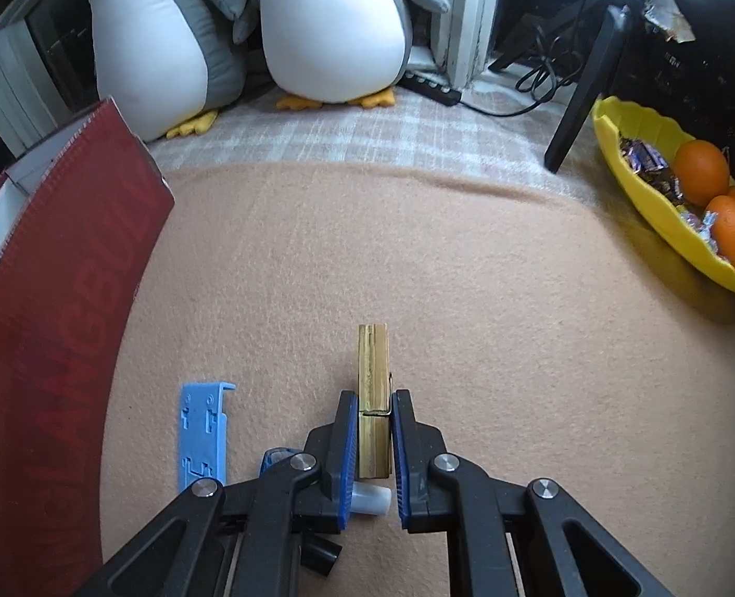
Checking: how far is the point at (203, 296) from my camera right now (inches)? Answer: ~6.5 inches
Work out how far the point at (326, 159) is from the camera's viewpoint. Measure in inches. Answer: ~8.4 inches
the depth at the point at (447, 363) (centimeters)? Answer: ~14.6 centimeters
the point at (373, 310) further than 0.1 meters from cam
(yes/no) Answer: Yes
